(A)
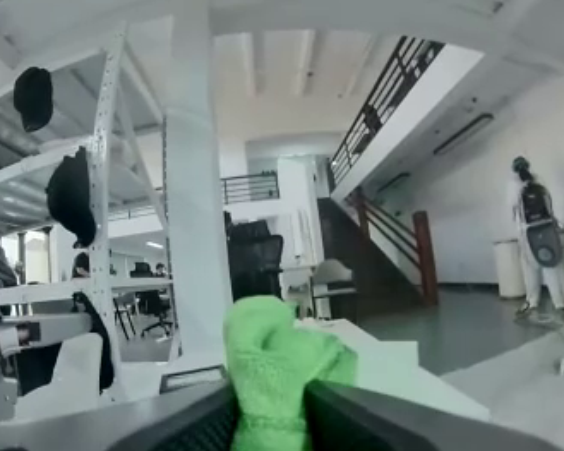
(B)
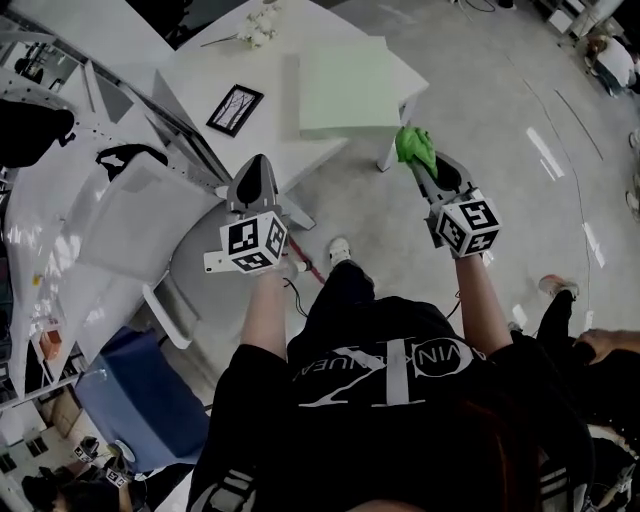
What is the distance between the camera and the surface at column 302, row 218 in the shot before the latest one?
3.43 m.

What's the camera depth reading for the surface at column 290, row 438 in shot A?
0.07 m.

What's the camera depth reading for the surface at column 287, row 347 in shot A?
0.10 m.

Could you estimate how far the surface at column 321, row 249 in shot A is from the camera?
3.10 m.

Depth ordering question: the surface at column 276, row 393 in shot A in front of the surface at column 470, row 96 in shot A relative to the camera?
Yep.

